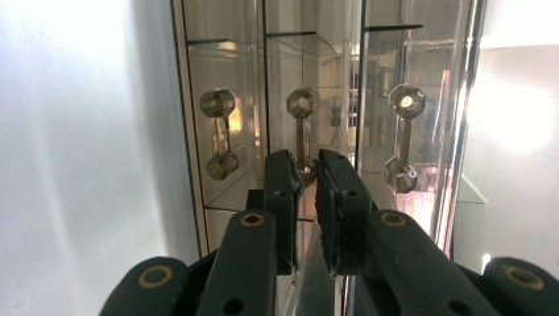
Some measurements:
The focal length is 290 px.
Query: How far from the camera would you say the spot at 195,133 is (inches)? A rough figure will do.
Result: Approximately 5 in.
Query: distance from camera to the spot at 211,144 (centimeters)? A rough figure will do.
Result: Approximately 12 cm.
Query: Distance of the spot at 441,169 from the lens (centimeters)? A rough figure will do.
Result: Approximately 10 cm.
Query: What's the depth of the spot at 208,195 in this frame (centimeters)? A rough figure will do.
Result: Approximately 13 cm.
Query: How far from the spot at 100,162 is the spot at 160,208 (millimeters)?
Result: Approximately 33 mm.
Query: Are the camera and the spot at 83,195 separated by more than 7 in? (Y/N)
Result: N.
